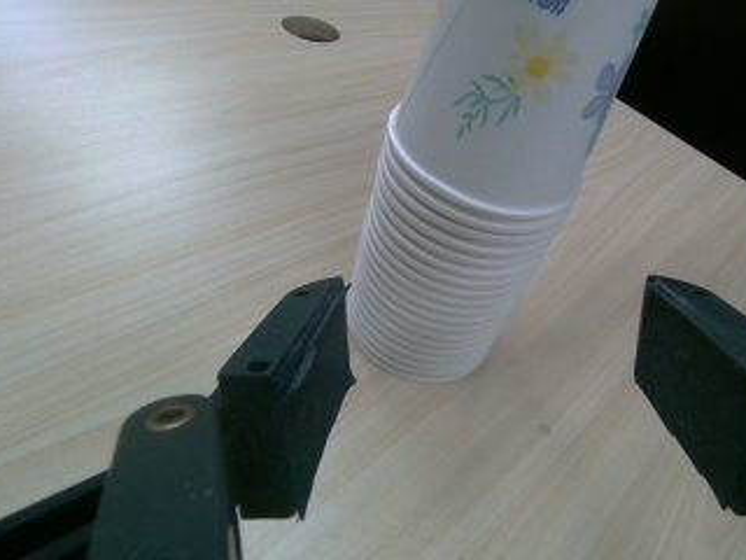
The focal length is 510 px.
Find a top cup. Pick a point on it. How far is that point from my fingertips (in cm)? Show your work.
Where the fingertips would meet: at (488, 313), depth: about 11.4 cm
Top cup: at (525, 59), depth: about 13.2 cm
Forward = object depth - fingertip depth = 13.2 - 11.4 = 1.8 cm
Right of the fingertips: about 1.1 cm
Down from the fingertips: about -6.5 cm
Total distance = sqrt(forward^2 + right^2 + down^2) = sqrt(1.8^2 + 1.1^2 + (-6.5)^2) = 6.8 cm
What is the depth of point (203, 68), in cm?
35.0
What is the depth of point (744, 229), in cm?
41.8
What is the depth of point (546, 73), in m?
0.133
